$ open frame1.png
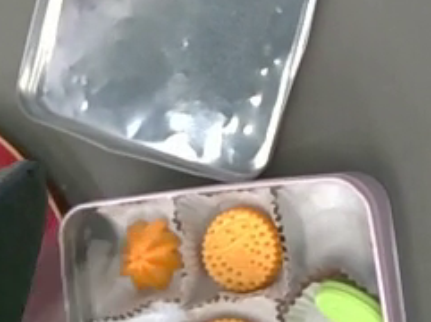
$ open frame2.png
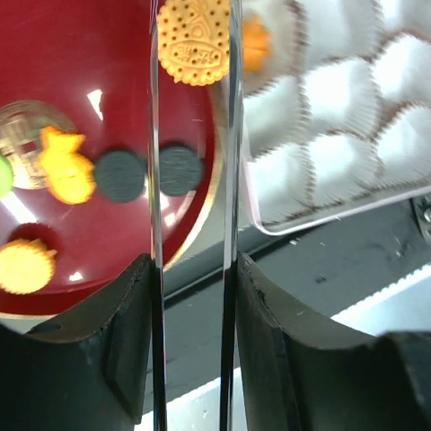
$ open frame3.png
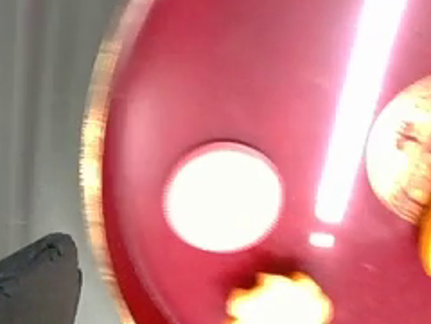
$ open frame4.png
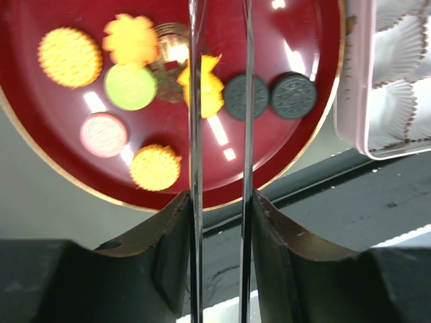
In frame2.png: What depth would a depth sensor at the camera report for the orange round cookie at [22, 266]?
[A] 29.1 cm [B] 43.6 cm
[A] 29.1 cm
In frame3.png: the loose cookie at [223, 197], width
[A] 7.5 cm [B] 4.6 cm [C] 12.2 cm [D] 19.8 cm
[B] 4.6 cm
